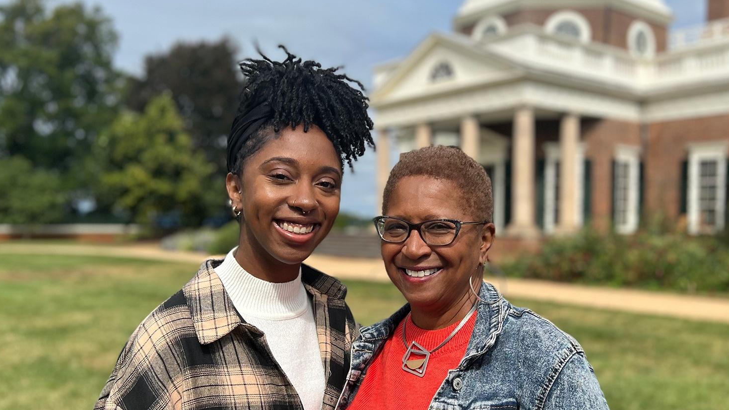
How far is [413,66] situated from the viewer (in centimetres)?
2356

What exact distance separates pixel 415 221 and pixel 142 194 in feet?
101

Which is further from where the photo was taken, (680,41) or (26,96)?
(26,96)

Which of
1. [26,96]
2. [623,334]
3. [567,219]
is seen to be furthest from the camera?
[26,96]

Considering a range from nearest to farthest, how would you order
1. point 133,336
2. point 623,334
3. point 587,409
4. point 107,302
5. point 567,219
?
point 587,409
point 133,336
point 623,334
point 107,302
point 567,219

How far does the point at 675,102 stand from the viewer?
20900mm

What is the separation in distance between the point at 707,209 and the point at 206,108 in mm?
26539

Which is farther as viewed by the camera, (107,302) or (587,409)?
(107,302)

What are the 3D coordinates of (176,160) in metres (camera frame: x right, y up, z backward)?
(-8.32, 1.97, -30.98)

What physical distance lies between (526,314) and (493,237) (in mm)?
275

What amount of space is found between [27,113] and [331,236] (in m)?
26.5

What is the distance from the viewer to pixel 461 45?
21.0 m

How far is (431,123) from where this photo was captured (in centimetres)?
2336

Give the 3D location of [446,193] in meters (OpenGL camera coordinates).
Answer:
(0.21, 0.03, -1.71)

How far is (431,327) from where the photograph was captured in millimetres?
1810

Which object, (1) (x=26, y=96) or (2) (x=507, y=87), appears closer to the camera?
(2) (x=507, y=87)

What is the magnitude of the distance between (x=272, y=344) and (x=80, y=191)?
4307cm

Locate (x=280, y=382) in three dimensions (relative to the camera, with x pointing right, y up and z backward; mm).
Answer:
(-216, -461, -1783)

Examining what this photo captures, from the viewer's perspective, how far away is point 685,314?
995cm

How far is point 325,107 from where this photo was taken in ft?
6.07

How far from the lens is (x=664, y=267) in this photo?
45.0 ft

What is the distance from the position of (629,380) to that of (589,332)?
2465mm

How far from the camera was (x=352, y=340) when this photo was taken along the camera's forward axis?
83.4 inches
